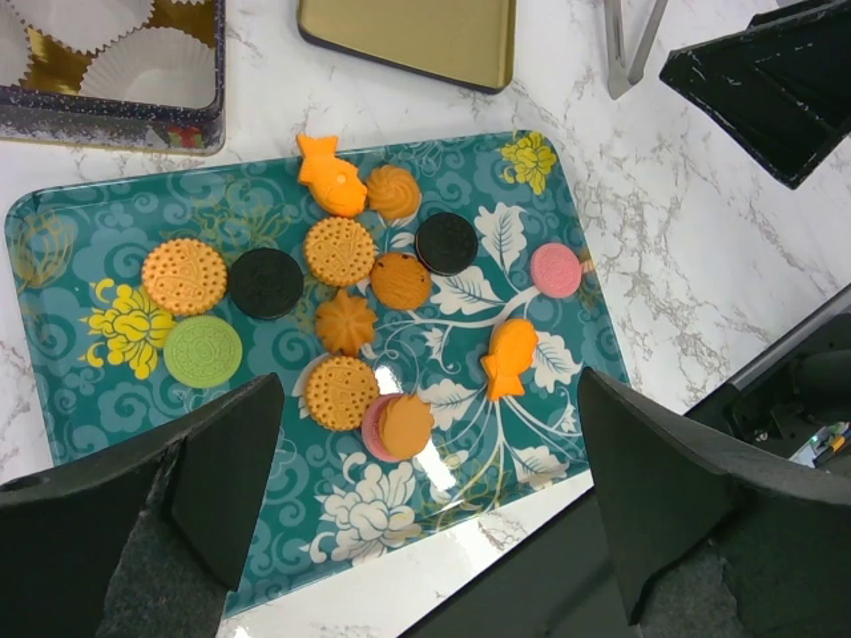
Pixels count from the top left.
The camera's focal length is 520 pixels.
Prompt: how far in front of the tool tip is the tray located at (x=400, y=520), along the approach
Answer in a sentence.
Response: The forward offset of the tray located at (x=400, y=520) from the gripper's fingertips along the approach axis is 3.7 cm.

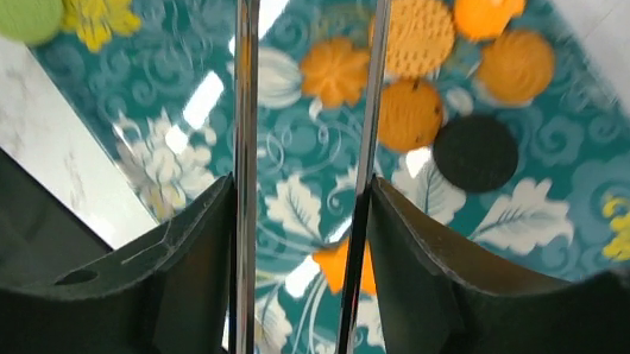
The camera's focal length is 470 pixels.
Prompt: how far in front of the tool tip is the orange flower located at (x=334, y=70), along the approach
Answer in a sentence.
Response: The forward offset of the orange flower located at (x=334, y=70) from the gripper's fingertips along the approach axis is 11.7 cm.

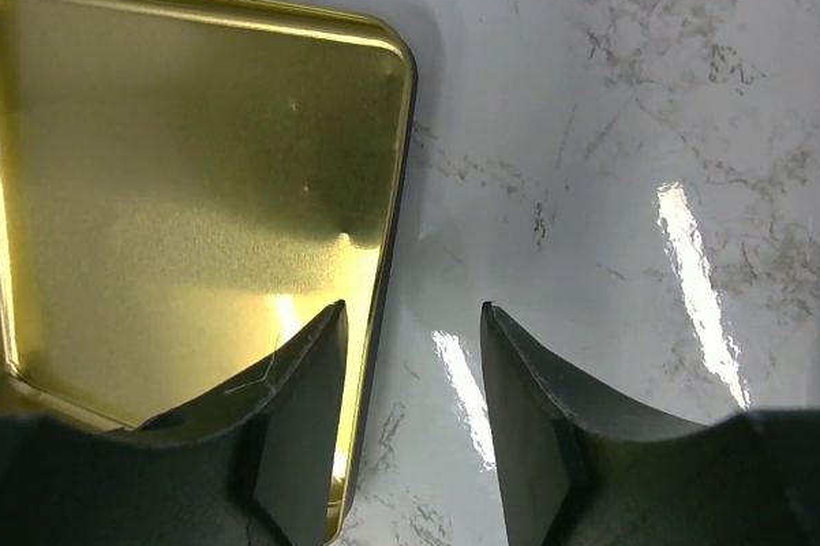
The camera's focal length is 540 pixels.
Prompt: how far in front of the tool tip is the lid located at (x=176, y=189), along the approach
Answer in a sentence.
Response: The forward offset of the lid located at (x=176, y=189) from the gripper's fingertips along the approach axis is 5.2 cm.

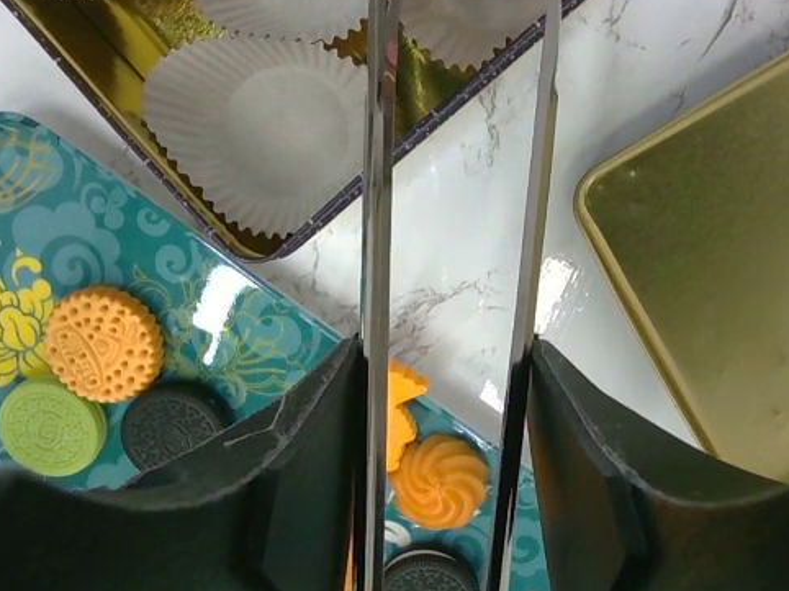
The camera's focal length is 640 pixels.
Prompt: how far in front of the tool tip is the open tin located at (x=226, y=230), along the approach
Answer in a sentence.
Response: The forward offset of the open tin located at (x=226, y=230) from the gripper's fingertips along the approach axis is 6.7 cm.

